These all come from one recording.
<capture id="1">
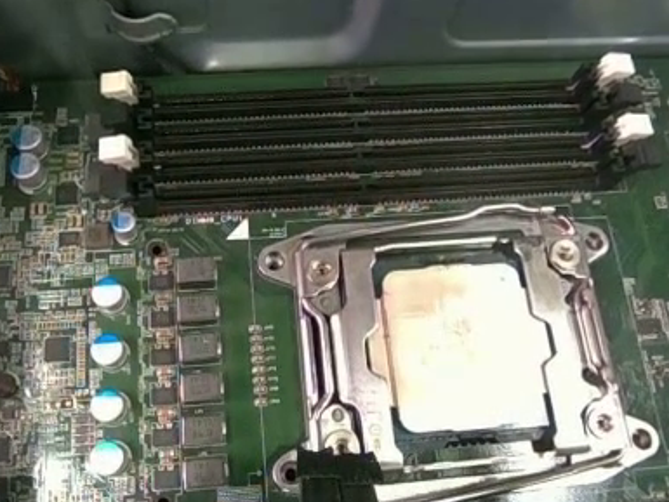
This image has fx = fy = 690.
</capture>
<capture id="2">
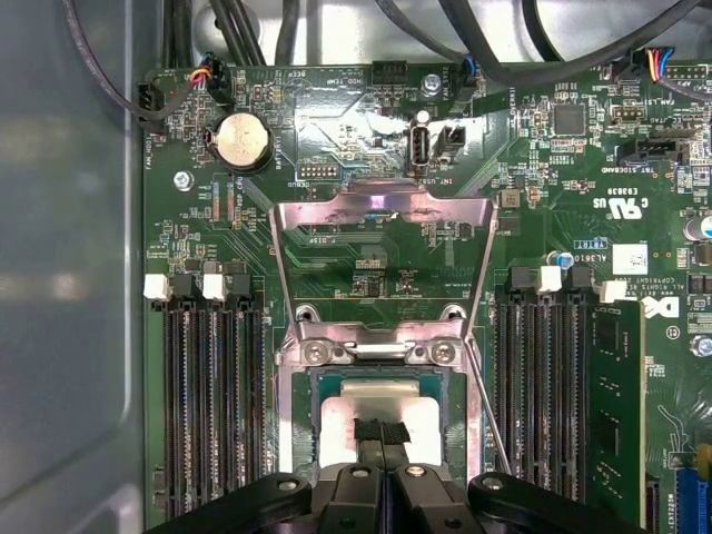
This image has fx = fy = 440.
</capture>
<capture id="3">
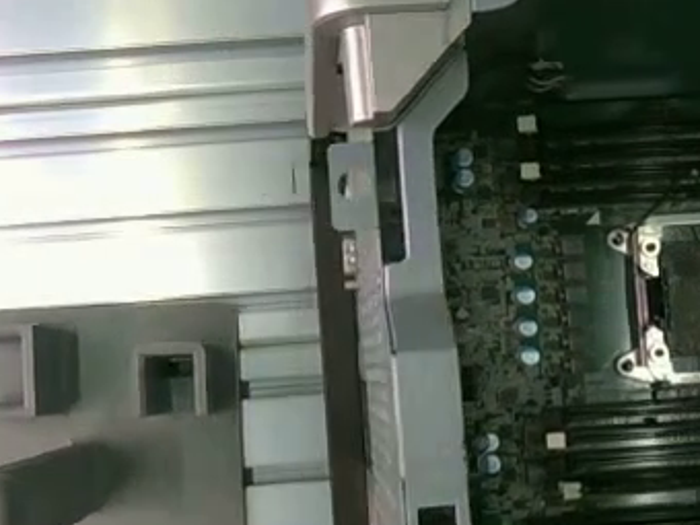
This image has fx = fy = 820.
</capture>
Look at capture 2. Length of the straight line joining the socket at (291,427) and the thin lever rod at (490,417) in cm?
Roughly 7.5 cm
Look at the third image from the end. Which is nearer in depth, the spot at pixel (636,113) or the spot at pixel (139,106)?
The spot at pixel (139,106)
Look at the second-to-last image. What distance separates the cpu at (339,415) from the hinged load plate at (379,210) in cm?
Roughly 7.6 cm
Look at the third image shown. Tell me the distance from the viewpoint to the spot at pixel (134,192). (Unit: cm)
Roughly 38.0 cm
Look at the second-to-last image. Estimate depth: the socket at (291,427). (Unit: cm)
Roughly 16.7 cm
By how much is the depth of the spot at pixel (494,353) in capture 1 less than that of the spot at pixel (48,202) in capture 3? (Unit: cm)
19.0 cm
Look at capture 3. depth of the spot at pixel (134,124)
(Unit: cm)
Roughly 38.4 cm
